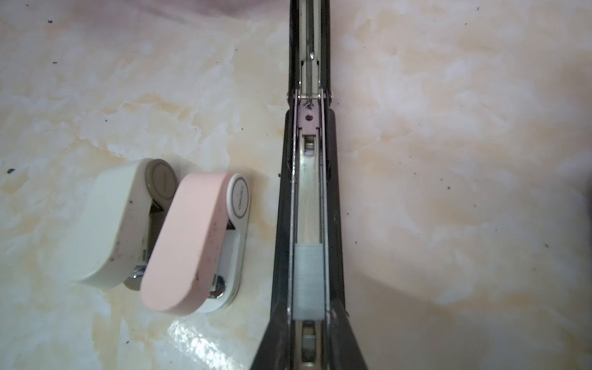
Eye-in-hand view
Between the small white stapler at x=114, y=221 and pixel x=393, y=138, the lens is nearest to the small white stapler at x=114, y=221.
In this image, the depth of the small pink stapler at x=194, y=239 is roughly 101 mm.
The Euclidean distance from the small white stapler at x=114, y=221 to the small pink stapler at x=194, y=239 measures 41 mm.
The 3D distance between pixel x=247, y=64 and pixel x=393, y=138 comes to 122 mm.
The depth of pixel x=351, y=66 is 166 mm.
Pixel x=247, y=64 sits 182 mm from the camera.
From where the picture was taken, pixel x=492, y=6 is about 164 mm away.
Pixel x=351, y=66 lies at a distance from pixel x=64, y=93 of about 237 mm.
